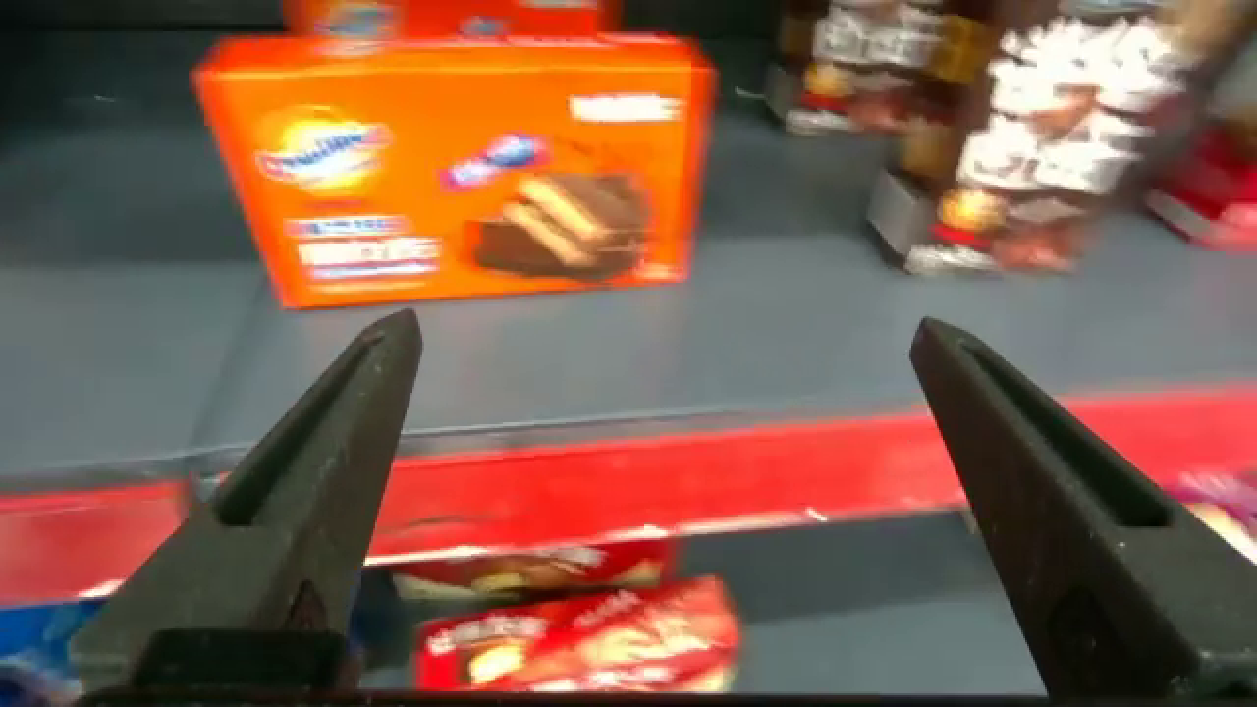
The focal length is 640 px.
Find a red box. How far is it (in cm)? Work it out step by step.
Location: (631, 639)
Endpoints: (421, 634), (739, 634)
Span in the image = 739 − 421 = 318 px
Physical span ≈ 25.5 cm
Depth = focal length × physical span ÷ span in the image = 640 × 25.5 ÷ 318 = 51.3 cm
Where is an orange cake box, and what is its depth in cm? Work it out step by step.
Location: (460, 167)
Endpoints: (454, 41), (456, 295)
Span in the image = √((456 − 454)² + (295 − 41)²) = 254 px
Physical span ≈ 10.4 cm
Depth = focal length × physical span ÷ span in the image = 640 × 10.4 ÷ 254 = 26.2 cm
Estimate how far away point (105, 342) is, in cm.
26.3
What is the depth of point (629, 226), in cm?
28.2
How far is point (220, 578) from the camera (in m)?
0.07
